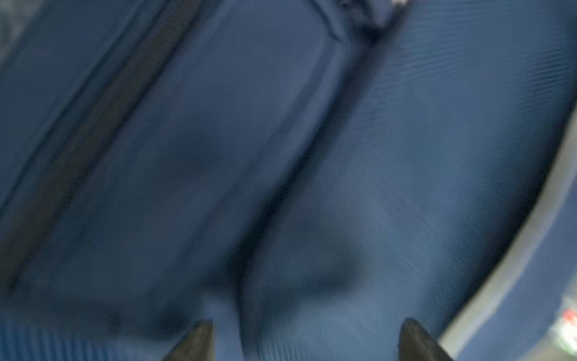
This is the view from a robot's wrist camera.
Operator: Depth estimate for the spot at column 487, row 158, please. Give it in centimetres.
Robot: 11.6
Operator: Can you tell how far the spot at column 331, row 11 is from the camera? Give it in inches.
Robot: 3.3
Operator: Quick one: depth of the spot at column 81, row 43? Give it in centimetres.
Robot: 7.2
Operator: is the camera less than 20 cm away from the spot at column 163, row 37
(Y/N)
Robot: Y
